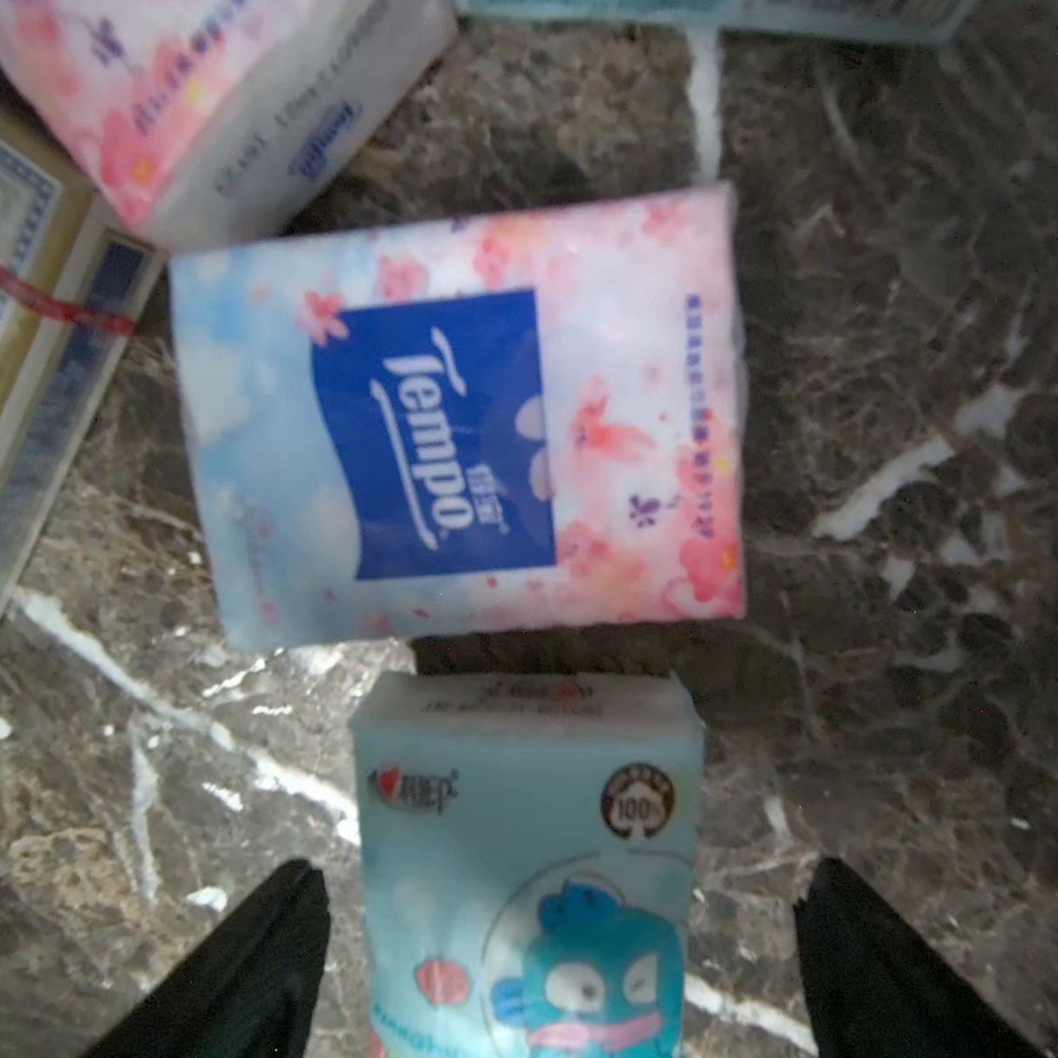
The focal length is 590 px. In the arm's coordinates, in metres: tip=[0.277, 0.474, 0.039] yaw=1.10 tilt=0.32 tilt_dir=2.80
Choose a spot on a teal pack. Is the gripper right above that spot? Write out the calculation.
Teal pack: pixel (521, 779)
Going straight down, the gripper lands at: (557, 883)
Error right in the image: about -0.006 m
Error up in the image: about 0.020 m
Image right, in the arm's axes = (cos(yaw), sin(yaw)) = (cos(1.10), sin(1.10)) = (0.454, 0.891)
Image up, in the arm's axes = (-sin(yaw), cos(yaw)) = (-0.891, 0.454)
Move = error right * image right + error up * image up = -0.006 * (0.454, 0.891) + 0.020 * (-0.891, 0.454) = (-0.021, 0.004) m
Goal = tip + move = (0.277, 0.474) + (-0.021, 0.004) = (0.256, 0.478) m
Distance to move = sqrt((-0.021)^2 + 0.004^2) = 0.021 m
Lined up (within 0.02 m)? 0.021 >= 0.02, so no
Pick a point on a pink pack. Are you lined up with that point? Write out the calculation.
Pink pack: pixel (458, 411)
Going straight down, the gripper lands at: (557, 883)
Error right in the image: about -0.013 m
Error up in the image: about 0.068 m
Image right, in the arm's axes = (cos(yaw), sin(yaw)) = (cos(1.10), sin(1.10)) = (0.454, 0.891)
Image up, in the arm's axes = (-sin(yaw), cos(yaw)) = (-0.891, 0.454)
Move = error right * image right + error up * image up = -0.013 * (0.454, 0.891) + 0.068 * (-0.891, 0.454) = (-0.066, 0.019) m
Goal = tip + move = (0.277, 0.474) + (-0.066, 0.019) = (0.211, 0.493) m
Distance to move = sqrt((-0.066)^2 + 0.019^2) = 0.069 m
Lined up (within 0.02 m)? 0.069 >= 0.02, so no
